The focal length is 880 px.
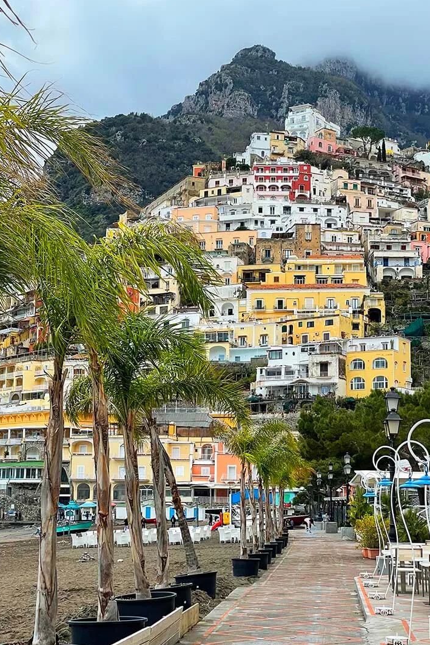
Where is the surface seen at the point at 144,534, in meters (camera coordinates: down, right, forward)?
(9.67, -3.24, 40.07)

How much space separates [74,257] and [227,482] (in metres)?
62.9

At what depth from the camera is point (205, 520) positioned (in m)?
60.1

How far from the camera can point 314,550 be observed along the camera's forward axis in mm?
32099

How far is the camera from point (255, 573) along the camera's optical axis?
2120 cm

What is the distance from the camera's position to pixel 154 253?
8.29 m

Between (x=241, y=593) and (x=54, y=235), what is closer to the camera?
(x=54, y=235)

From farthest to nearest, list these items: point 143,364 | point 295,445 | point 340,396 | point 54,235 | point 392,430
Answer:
point 340,396 → point 295,445 → point 392,430 → point 143,364 → point 54,235

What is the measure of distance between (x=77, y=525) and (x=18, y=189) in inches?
1986

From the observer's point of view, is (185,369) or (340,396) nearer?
(185,369)

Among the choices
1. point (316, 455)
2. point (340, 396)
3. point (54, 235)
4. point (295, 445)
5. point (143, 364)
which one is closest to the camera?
point (54, 235)

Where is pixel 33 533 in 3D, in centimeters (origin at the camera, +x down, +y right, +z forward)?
(1346, -1160, 5600)

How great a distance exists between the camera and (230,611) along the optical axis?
1426 centimetres

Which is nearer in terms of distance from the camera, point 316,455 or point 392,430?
point 392,430

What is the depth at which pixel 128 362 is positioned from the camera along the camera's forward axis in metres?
11.8

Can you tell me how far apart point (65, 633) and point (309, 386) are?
67.8 metres

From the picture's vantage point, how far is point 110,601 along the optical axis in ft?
31.4

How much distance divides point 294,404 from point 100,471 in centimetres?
7039

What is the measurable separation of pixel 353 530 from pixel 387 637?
1204 inches

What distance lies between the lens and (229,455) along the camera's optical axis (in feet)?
219

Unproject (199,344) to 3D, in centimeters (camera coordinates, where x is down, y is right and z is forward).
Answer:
(33, -23, 1307)

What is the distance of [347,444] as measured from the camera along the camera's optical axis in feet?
136

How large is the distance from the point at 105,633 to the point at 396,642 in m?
3.16
